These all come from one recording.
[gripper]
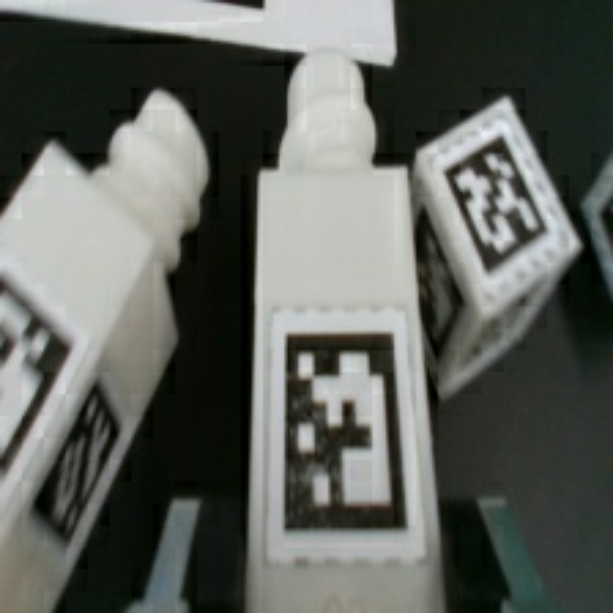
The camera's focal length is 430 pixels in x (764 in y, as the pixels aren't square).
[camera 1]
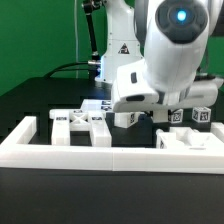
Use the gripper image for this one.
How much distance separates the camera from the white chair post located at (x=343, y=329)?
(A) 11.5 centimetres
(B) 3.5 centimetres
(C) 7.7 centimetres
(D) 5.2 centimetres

(C) 7.7 centimetres

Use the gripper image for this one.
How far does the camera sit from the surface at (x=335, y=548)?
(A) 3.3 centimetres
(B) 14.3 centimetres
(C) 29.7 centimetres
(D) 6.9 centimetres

(D) 6.9 centimetres

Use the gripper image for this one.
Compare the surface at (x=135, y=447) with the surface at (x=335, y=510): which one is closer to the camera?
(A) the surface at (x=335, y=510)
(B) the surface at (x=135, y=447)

(A) the surface at (x=335, y=510)

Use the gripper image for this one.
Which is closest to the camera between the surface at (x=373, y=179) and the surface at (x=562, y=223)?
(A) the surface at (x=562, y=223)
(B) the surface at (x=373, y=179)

(B) the surface at (x=373, y=179)

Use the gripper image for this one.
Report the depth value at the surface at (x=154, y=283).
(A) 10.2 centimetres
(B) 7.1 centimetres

(A) 10.2 centimetres

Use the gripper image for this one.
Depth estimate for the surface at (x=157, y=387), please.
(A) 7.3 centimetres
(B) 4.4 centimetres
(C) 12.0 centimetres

(C) 12.0 centimetres

